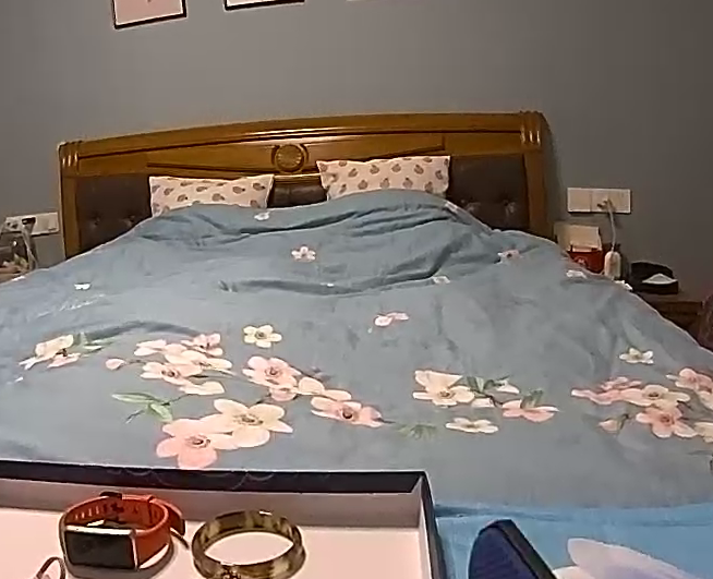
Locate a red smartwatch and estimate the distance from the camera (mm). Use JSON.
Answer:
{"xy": [119, 539], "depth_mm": 324}

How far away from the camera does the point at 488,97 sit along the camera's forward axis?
7.689ft

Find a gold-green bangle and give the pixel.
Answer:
(246, 544)

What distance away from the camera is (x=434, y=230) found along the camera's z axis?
1.944 metres

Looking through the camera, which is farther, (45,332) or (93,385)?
(45,332)

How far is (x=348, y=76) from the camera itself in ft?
7.736

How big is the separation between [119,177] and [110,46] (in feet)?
1.790

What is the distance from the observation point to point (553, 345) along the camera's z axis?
1074 millimetres

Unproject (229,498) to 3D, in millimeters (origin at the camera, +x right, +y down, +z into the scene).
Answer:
(-75, 127, 389)

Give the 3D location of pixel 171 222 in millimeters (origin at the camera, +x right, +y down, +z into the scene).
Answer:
(-592, -220, 2108)

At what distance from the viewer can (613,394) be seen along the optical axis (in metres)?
0.861

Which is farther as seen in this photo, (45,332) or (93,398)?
(45,332)

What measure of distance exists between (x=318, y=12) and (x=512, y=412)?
1.927 m

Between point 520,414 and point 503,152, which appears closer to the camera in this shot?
point 520,414

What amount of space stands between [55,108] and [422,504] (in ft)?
8.350

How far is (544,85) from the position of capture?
232.2 cm

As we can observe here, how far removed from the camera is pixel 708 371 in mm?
919

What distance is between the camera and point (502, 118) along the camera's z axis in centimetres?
229.4

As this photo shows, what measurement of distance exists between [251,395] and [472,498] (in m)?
0.305
